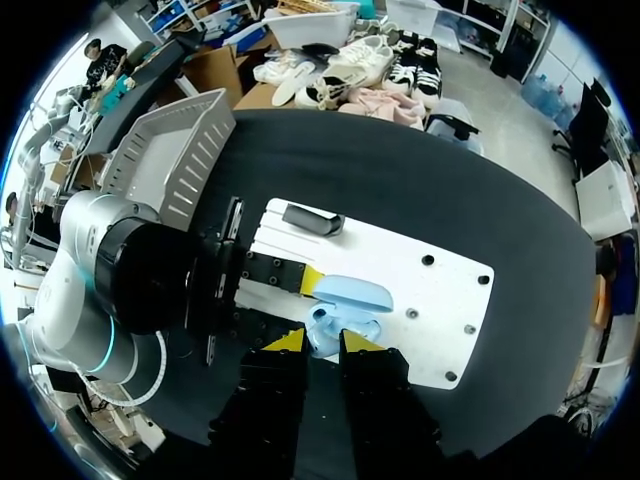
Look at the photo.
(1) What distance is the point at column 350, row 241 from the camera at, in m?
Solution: 0.232 meters
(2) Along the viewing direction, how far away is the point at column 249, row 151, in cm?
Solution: 28.7 centimeters
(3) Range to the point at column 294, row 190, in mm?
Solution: 262 millimeters
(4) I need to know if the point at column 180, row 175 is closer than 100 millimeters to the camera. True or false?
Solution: false
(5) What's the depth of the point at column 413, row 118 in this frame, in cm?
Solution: 43.5 centimeters
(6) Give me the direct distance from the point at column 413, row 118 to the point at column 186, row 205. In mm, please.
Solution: 547 millimeters
